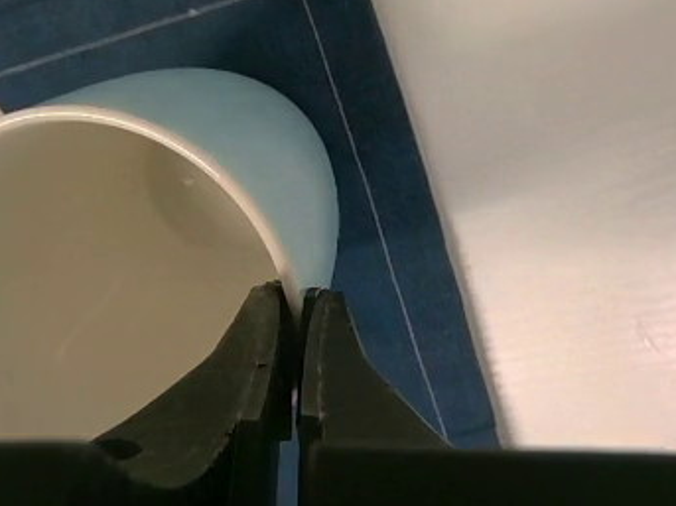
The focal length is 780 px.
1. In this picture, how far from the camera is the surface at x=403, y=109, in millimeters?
Its depth is about 230 mm.
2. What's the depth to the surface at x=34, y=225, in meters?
Around 0.191 m.
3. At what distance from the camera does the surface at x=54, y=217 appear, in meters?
That's 0.198 m.
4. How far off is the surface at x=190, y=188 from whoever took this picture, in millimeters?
The surface at x=190, y=188 sits about 240 mm away.
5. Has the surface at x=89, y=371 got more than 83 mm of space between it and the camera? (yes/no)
yes
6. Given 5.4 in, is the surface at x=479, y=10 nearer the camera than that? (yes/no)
no
